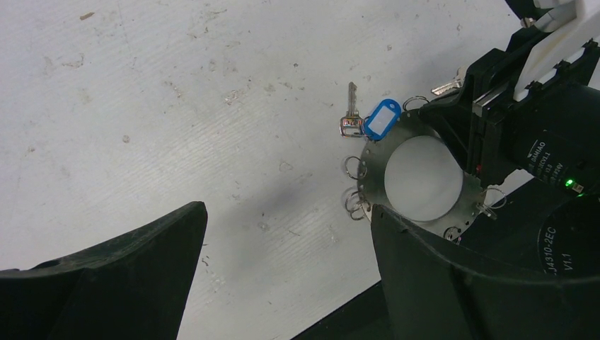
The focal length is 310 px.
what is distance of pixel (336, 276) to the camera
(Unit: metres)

Estimated at 0.297 m.

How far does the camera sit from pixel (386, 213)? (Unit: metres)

0.125 m or so.

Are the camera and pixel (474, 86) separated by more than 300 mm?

no

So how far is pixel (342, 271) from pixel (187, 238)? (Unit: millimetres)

Just about 206 mm.

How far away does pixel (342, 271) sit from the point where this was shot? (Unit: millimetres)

I'd say 298 mm.

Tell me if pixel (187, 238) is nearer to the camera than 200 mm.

yes

